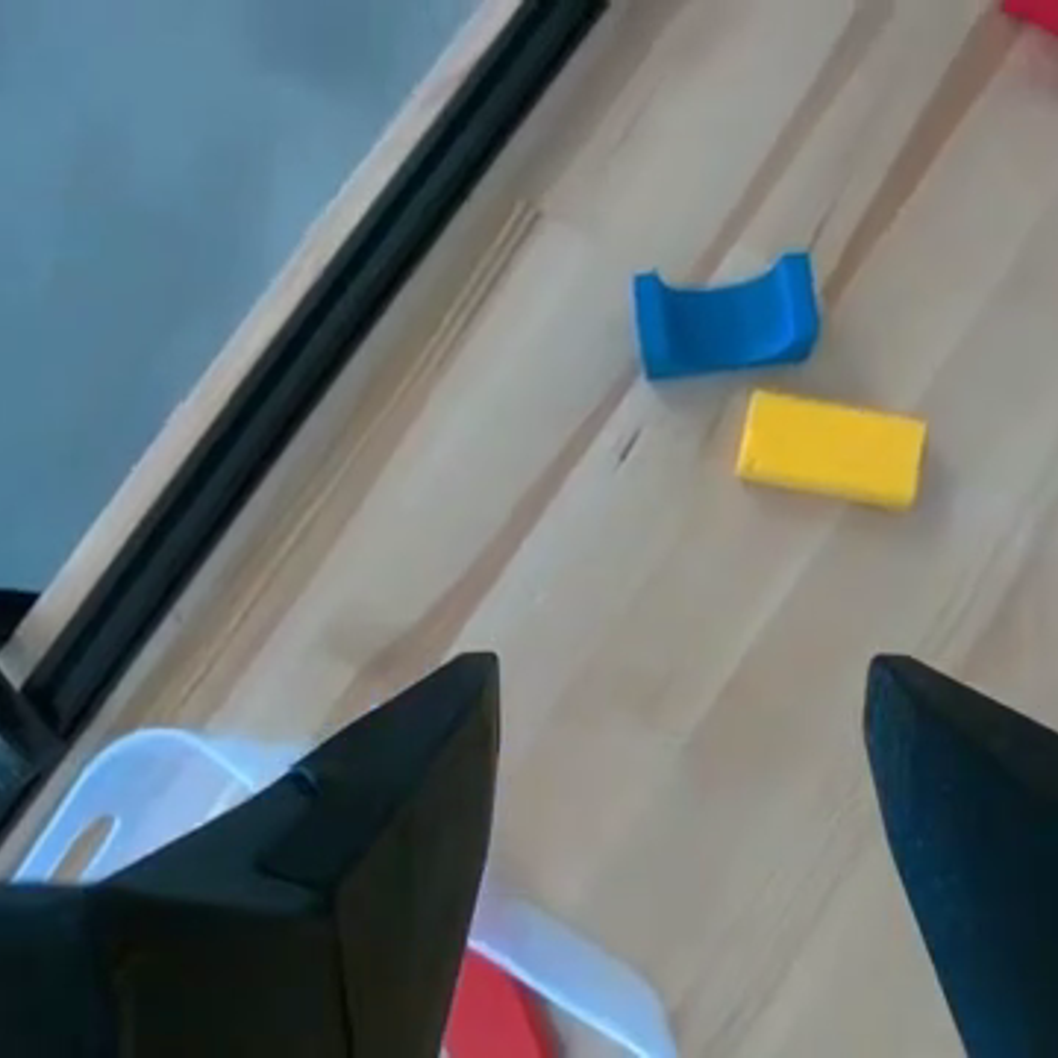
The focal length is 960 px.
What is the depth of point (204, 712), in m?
0.347
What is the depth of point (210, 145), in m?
1.373
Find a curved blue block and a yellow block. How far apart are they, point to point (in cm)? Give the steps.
Curved blue block: pixel (745, 324), depth ≈ 34.0 cm
Yellow block: pixel (830, 451), depth ≈ 32.8 cm
Difference across the image ≈ 5.4 cm
Depth difference = 34.0 − 32.8 = 1.2 cm
Distance = √(difference across the image² + depth difference²) = √(5.4² + 1.2²) = 5.5 cm
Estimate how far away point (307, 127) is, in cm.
136.4
